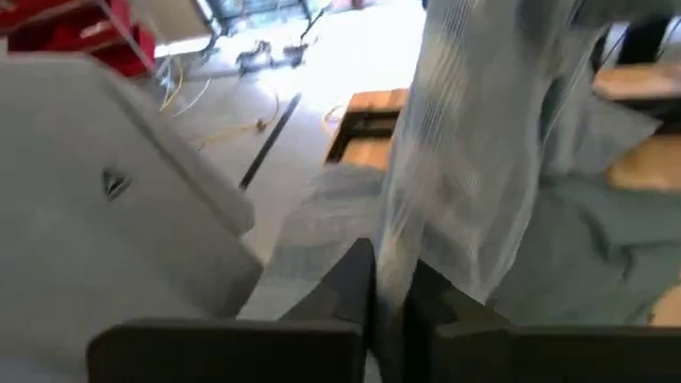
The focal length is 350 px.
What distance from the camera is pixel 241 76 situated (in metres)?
3.059

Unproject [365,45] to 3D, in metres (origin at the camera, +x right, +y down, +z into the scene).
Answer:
(0.175, -1.199, 2.746)

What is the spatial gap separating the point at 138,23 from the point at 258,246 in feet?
8.501

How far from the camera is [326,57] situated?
2809 mm

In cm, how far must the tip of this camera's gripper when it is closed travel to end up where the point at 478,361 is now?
6.7

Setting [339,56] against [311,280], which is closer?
[311,280]

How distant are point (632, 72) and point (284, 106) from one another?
2.158 metres

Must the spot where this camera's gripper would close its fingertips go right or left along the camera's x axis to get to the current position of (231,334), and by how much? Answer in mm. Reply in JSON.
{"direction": "left", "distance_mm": 21}

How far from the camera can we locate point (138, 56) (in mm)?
2934

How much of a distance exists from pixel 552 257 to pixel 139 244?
471mm

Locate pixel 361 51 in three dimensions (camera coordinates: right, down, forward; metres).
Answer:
(0.138, -1.127, 2.698)

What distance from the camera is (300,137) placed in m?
2.183

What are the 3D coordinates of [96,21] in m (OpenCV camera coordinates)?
(-1.969, -1.380, 2.711)

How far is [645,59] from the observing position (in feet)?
2.061

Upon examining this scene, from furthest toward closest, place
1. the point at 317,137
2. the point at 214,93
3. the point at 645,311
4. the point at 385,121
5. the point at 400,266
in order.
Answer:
the point at 214,93 → the point at 317,137 → the point at 385,121 → the point at 645,311 → the point at 400,266

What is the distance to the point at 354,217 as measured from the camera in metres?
0.522

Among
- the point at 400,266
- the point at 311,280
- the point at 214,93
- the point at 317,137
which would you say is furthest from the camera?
the point at 214,93

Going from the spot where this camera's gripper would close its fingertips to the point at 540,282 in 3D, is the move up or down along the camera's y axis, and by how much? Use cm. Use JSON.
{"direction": "down", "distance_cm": 6.9}

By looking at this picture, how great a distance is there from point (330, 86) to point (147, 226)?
2.218m

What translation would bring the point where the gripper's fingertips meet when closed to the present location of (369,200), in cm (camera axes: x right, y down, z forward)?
(3.0, -1.1, 42.4)

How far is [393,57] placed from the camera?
2.492 meters

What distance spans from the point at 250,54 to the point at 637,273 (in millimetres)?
3315

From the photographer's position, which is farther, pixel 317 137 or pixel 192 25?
pixel 192 25

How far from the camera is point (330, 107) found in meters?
2.305

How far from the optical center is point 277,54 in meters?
3.023

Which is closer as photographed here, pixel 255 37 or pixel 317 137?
pixel 317 137

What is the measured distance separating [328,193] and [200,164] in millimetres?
202
